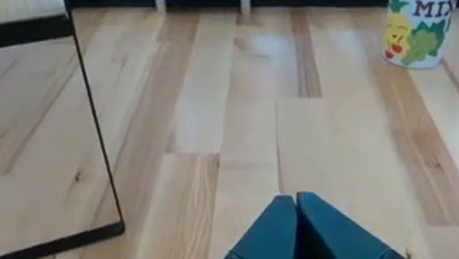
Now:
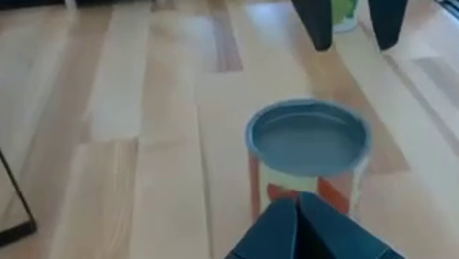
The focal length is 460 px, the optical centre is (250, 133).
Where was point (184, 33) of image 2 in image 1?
[267, 50]
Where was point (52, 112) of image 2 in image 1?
[141, 117]
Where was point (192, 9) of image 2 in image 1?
[276, 26]
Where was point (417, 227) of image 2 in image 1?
out of view
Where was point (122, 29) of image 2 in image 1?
[207, 39]
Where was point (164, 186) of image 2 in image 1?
[242, 205]
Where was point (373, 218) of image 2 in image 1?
out of view
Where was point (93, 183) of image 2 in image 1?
[177, 193]
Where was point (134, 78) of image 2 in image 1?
[218, 92]
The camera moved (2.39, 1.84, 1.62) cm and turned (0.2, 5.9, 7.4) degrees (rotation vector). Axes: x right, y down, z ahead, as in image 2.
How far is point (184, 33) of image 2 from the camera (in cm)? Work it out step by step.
In image 1: (267, 50)
Lens distortion: small
Without the rotation = (267, 50) rotated by (-0.2, -5.9, -7.4) degrees = (209, 53)
Disparity in x = 209 - 184 = 25 px
Pixels from centre = 209 - 250 = -41 px
Depth = (focal length × move right - pixels from centre × move ahead) / disparity = (460 × 2.39 - (-41) × 1.62) / 25 = (1099.4 - (-66.42)) / 25 = 1165.82 / 25 = 46.6 cm
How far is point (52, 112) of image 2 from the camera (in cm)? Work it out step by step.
In image 1: (141, 117)
Lens distortion: small
Without the rotation = (141, 117) rotated by (-0.2, -5.9, -7.4) degrees = (89, 136)
Disparity in x = 89 - 52 = 37 px
Pixels from centre = 89 - 250 = -161 px
Depth = (focal length × move right - pixels from centre × move ahead) / disparity = (460 × 2.39 - (-161) × 1.62) / 37 = (1099.4 - (-260.82)) / 37 = 1360.22 / 37 = 36.8 cm
